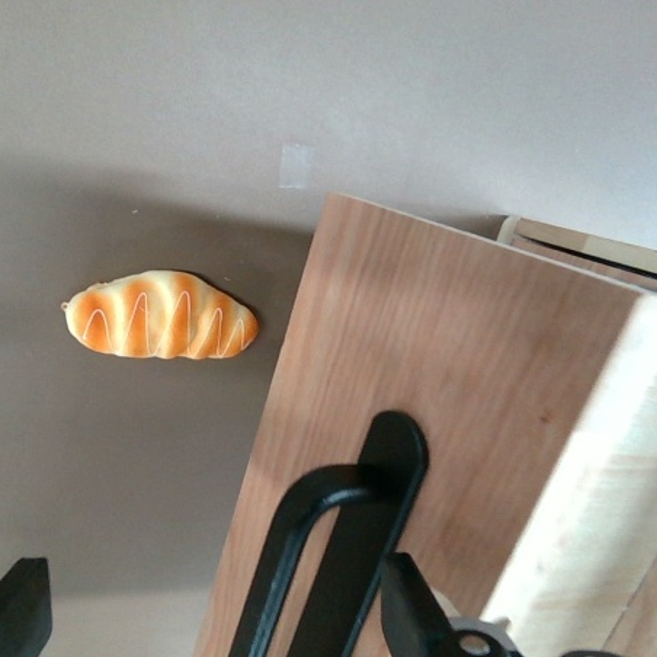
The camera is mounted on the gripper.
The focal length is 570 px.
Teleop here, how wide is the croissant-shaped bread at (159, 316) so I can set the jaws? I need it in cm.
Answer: 6.0
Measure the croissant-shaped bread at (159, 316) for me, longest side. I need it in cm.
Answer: 13.5
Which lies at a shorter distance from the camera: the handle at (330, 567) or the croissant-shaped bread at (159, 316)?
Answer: handle
